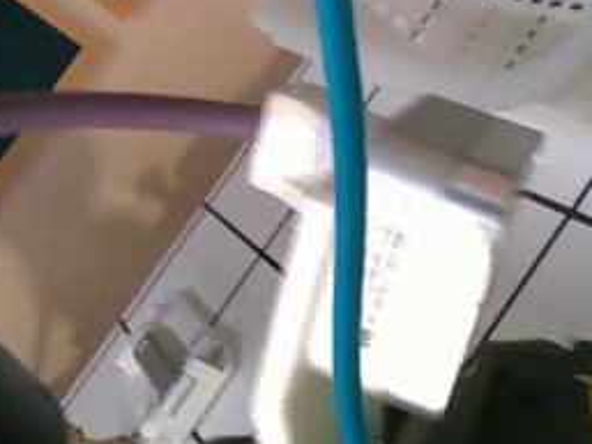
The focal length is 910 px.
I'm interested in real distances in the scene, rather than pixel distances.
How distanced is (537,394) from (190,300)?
41.9 cm

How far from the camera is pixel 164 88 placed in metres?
0.695

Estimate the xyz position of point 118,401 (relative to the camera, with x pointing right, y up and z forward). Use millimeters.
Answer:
(-111, -114, 590)

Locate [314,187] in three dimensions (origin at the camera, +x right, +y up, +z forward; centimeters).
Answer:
(0.3, 0.5, 13.8)

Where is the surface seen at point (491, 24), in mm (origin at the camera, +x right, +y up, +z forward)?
(107, 108, 489)

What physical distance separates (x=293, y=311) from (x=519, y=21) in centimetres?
36.8

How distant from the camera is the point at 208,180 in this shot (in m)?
0.675

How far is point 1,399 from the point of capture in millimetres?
166

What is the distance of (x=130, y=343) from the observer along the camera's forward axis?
0.566 meters

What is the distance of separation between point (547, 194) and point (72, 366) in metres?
0.456

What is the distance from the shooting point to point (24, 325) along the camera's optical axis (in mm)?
707

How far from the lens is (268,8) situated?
0.465 meters

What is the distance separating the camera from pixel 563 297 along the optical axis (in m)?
0.363

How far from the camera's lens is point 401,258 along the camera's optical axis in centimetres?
13.4

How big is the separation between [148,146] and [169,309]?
0.569ft

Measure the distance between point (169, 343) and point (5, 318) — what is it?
0.218 metres

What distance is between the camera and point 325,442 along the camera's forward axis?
15.5 cm
